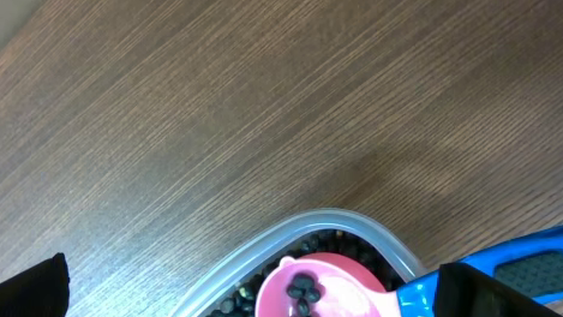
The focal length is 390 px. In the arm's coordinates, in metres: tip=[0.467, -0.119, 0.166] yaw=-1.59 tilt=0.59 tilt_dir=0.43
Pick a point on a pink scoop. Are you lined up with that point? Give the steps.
Pink scoop: at (355, 311)
Where the gripper would land: (316, 226)
Error right in the picture: about 0.018 m
Error up in the picture: about -0.044 m
Picture right, in the arm's axes = (cos(yaw), sin(yaw)) = (cos(-1.59), sin(-1.59)) = (-0.019, -1.000)
Picture up, in the arm's axes = (-sin(yaw), cos(yaw)) = (1.000, -0.019)
Move = error right * picture right + error up * picture up = 0.018 * (-0.019, -1.000) + (-0.044) * (1.000, -0.019) = (-0.044, -0.017) m
Target = tip + move = (0.467, -0.119) + (-0.044, -0.017) = (0.423, -0.136) m
Distance to move = sqrt((-0.044)^2 + (-0.017)^2) = 0.047 m
Lined up (within 0.02 m)? 0.047 >= 0.02, so no
